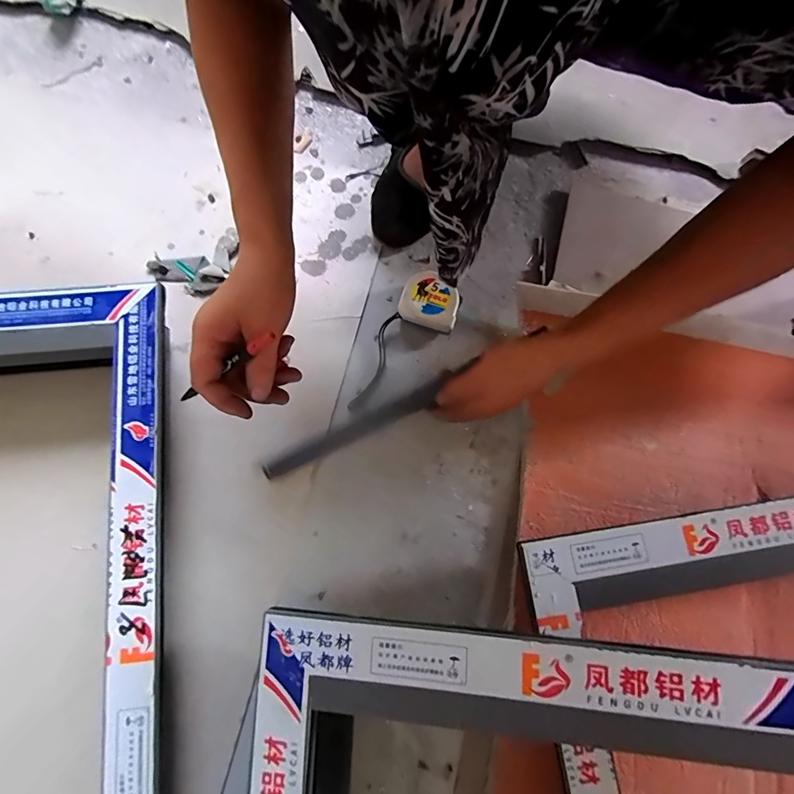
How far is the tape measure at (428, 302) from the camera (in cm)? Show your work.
Edge pixels: (402, 291), (458, 309)
Actual size ≈ 7.1 cm
Size in the image = √((458 - 402)² + (309 - 291)²) = 59 px
Focal length ≈ 400 px
Depth = focal length · actual size / size in the image = 400 · 7.1 / 59 = 48.1 cm
